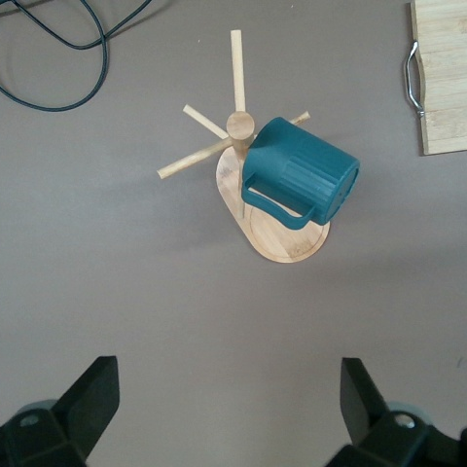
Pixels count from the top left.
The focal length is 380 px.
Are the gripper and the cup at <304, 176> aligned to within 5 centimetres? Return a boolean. false
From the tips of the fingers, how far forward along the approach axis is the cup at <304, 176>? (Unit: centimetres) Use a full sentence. The remaining forward travel before the fingers are even with the cup at <304, 176> is 20.4 centimetres.
